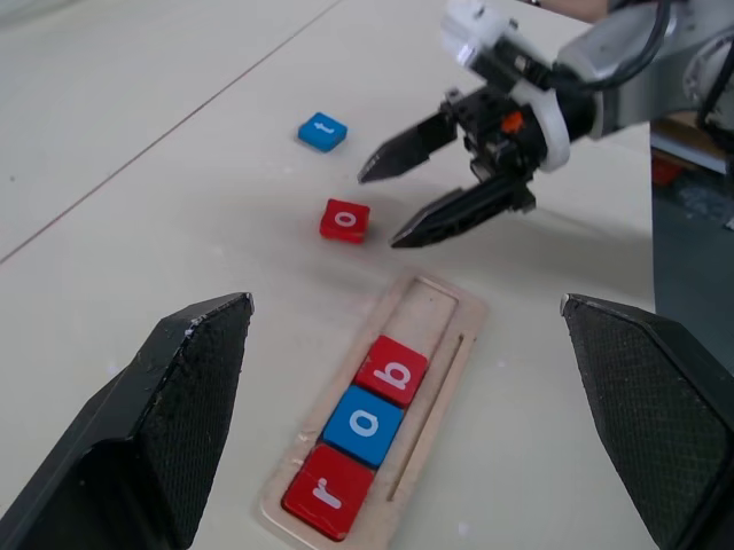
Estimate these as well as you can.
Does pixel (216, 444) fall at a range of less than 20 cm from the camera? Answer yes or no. Yes
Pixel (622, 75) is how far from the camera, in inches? The depth is 9.4 in.
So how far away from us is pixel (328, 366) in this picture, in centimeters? 24.8 cm.
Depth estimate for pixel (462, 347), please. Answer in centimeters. Maybe 26.5 cm.
